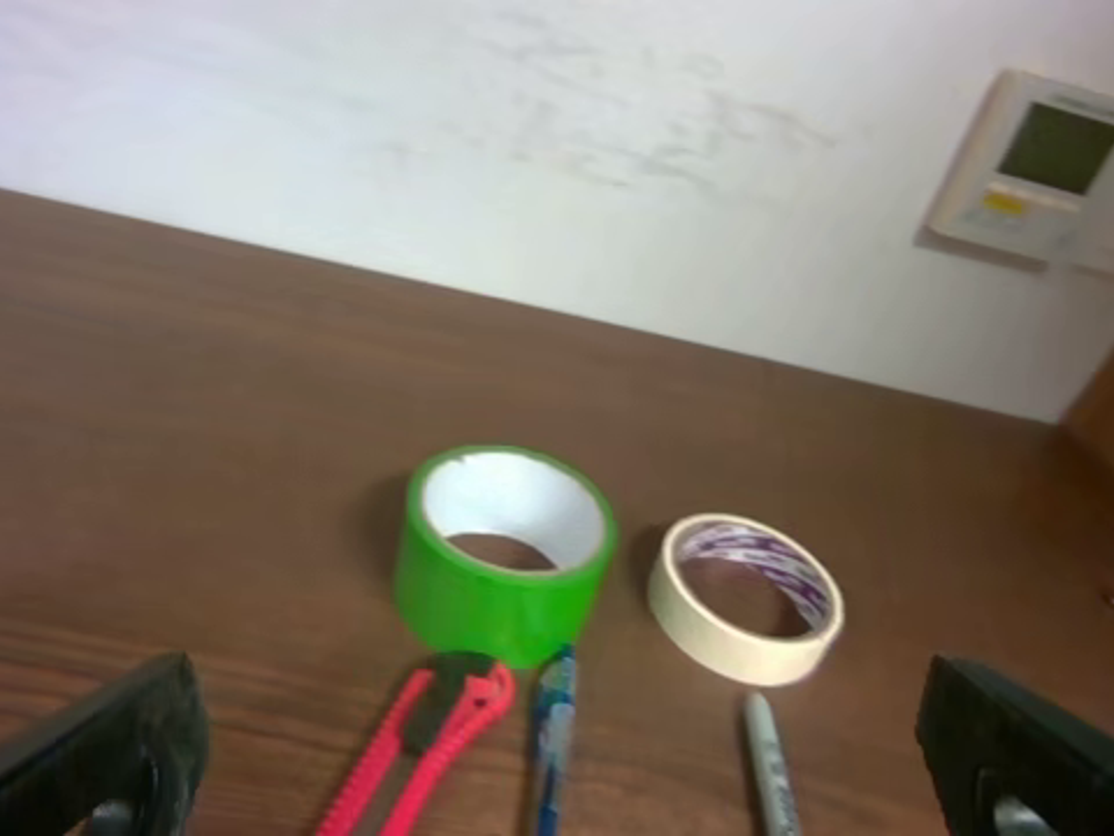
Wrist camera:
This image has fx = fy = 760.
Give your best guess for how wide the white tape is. 8.5cm
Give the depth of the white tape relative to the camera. 32.9cm
